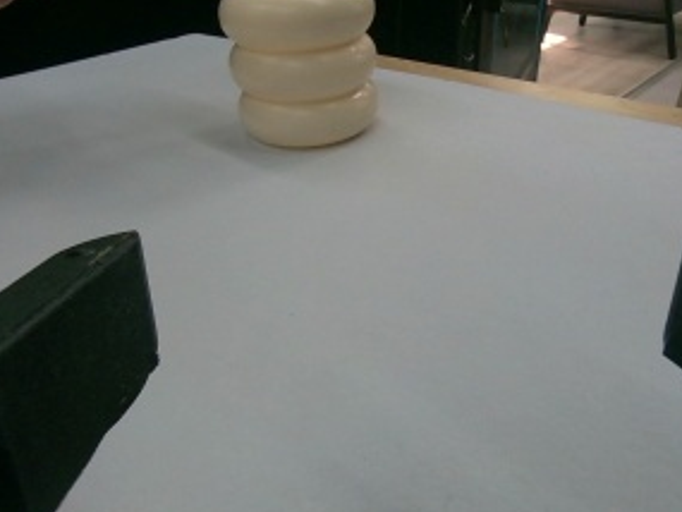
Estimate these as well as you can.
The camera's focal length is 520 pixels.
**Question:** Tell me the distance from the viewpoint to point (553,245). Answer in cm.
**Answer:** 25.0 centimetres

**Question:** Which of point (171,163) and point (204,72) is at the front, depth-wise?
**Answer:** point (171,163)

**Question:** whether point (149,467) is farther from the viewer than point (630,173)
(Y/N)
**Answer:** N

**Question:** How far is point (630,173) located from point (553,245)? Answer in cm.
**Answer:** 9.9 centimetres

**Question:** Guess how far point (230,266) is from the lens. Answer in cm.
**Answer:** 25.7 centimetres

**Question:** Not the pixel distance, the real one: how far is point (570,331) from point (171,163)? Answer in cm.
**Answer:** 27.8 centimetres

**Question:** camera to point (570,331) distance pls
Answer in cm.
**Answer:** 20.0 centimetres

